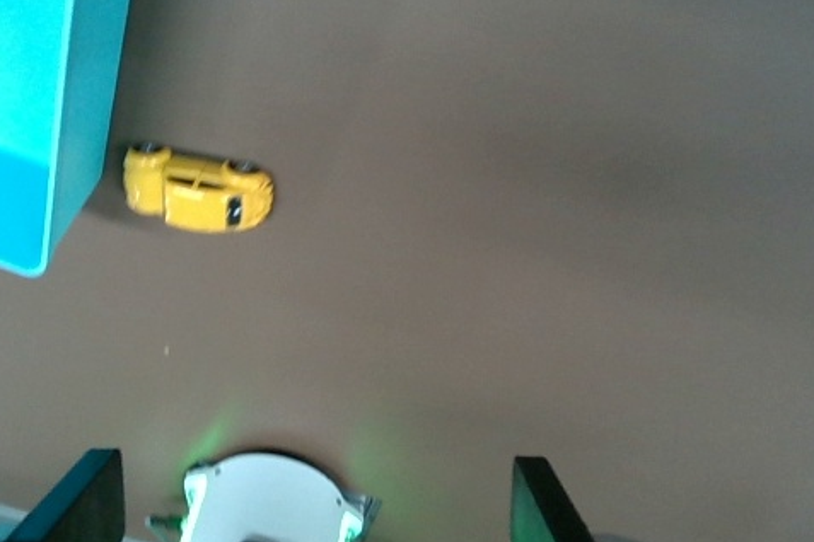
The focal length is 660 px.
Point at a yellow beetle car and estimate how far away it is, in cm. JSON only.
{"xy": [202, 193], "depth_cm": 44.6}
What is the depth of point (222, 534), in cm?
59.6
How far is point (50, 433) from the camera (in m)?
0.672
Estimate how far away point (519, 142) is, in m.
0.433
